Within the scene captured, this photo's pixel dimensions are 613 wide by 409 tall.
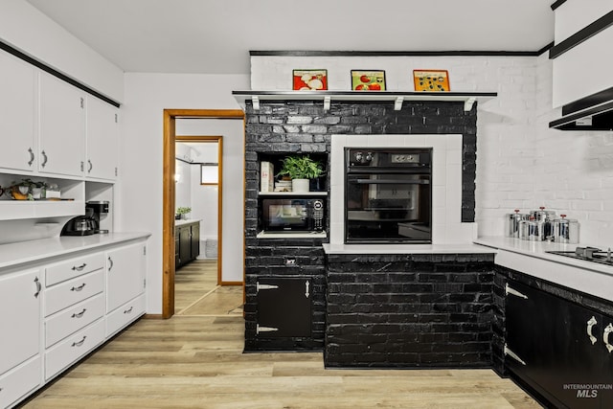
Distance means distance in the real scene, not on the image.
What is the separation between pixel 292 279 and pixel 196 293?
92.7 inches

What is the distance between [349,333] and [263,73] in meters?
2.31

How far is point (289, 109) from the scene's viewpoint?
311 cm

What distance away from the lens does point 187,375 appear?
2.66m

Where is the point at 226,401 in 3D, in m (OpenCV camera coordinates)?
(-0.50, 1.22, 2.32)

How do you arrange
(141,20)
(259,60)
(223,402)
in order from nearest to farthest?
(223,402) → (141,20) → (259,60)

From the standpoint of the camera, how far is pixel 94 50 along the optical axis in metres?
3.36

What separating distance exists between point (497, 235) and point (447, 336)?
117cm

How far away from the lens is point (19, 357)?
2154mm

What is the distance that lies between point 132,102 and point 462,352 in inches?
152

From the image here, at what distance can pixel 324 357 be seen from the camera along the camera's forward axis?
2902mm

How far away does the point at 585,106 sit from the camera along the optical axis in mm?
2002

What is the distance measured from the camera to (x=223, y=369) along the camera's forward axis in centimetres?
276

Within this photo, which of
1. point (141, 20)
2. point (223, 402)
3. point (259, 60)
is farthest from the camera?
point (259, 60)

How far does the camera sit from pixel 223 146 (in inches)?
215

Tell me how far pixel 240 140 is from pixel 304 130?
254cm

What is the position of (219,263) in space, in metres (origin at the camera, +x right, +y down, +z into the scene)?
(-1.23, 0.84, 5.30)

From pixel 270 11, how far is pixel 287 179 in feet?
4.39

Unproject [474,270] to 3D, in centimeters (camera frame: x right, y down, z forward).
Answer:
(125, 49, 277)

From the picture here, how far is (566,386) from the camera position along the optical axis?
2062mm

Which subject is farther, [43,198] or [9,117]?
[43,198]

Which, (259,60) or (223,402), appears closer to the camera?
(223,402)

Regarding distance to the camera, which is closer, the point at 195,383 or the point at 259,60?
the point at 195,383
